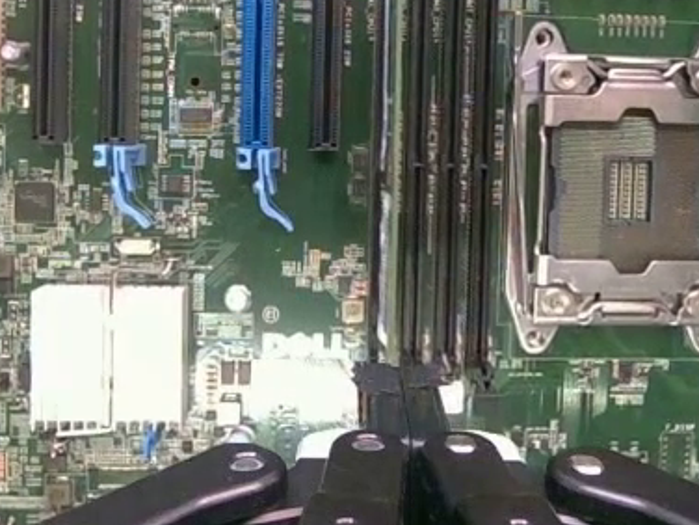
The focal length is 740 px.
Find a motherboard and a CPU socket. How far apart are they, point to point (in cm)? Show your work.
Motherboard: pixel (454, 43), depth ≈ 22.5 cm
CPU socket: pixel (633, 229), depth ≈ 22.9 cm
Gap across the image ≈ 8.1 cm
Depth gap = 22.9 − 22.5 = 0.4 cm
Total distance = √(gap across the image² + depth gap²) = √(8.1² + 0.4²) = 8.1 cm
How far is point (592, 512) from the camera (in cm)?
9.5
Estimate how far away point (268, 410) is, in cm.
22.6
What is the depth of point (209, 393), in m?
0.225
